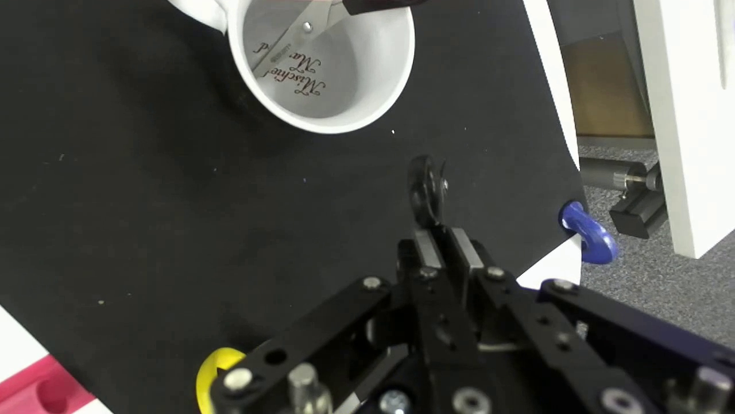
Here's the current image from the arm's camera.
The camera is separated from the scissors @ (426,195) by 17.2 cm.
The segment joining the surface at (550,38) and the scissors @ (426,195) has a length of 26.8 cm.
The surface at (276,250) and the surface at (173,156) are 9.5 cm apart.
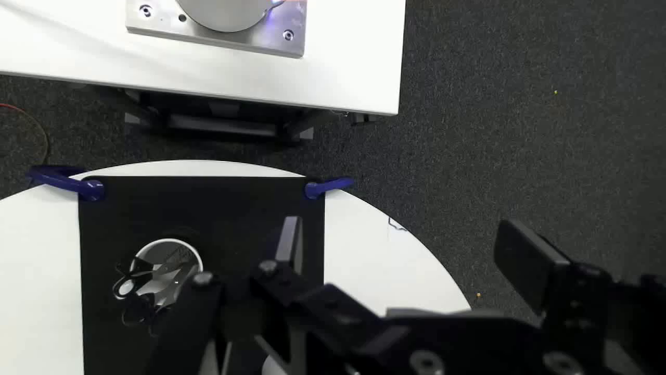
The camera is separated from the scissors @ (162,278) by 48.7 cm.
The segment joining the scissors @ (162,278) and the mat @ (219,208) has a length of 13.5 cm.
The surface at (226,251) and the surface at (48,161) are 92.9 cm apart.
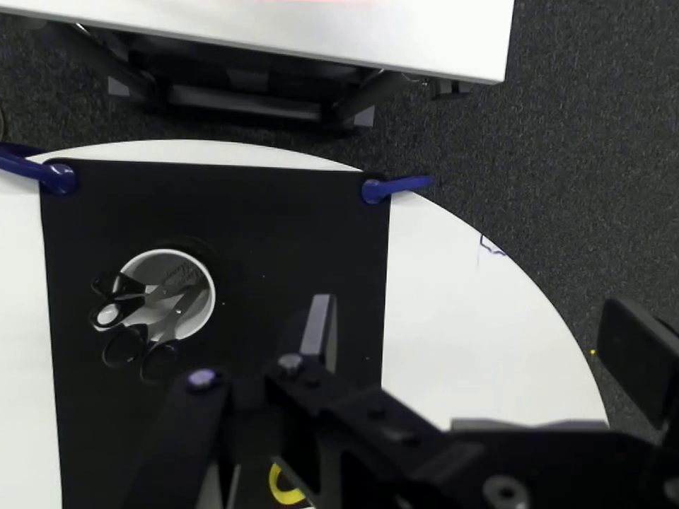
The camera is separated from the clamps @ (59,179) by 50.9 cm.
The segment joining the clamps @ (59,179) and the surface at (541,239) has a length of 127.9 cm.
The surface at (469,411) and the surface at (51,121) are 112.0 cm apart.
